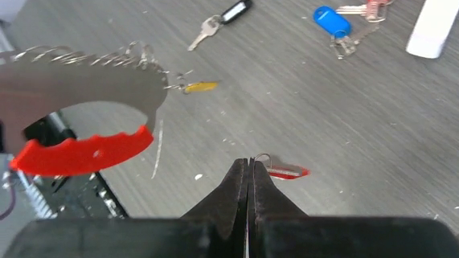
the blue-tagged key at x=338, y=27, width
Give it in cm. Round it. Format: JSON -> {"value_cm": 2}
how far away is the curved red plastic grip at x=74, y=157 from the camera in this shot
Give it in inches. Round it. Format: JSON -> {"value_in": 9}
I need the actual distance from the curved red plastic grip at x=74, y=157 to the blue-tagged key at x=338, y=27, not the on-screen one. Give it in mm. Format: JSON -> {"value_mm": 282}
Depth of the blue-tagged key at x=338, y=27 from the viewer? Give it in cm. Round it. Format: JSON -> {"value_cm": 34}
